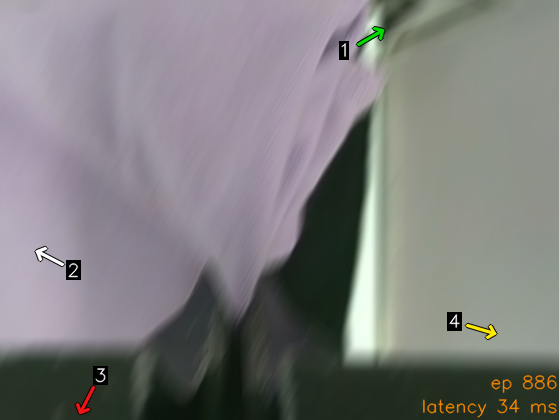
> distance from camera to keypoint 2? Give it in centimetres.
roughly 27.0 centimeters
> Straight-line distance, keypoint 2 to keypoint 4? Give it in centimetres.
roughly 25.5 centimeters
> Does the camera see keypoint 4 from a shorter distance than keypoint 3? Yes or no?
no
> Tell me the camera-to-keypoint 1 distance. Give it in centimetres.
roughly 38.6 centimeters
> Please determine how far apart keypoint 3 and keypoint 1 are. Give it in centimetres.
roughly 38.9 centimeters
